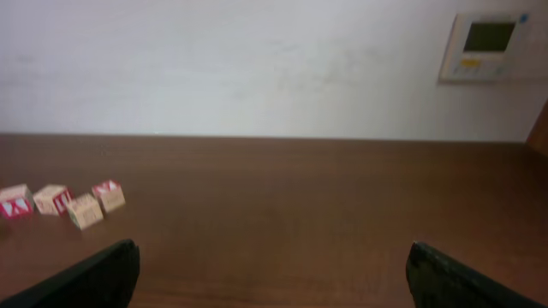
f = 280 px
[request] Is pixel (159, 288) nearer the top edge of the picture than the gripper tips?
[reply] no
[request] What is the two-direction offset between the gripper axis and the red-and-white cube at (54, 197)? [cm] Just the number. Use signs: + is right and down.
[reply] -31.0, 14.8
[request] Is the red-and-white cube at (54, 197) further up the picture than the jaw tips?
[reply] yes
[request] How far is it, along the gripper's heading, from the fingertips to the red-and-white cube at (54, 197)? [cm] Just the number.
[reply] 25.5
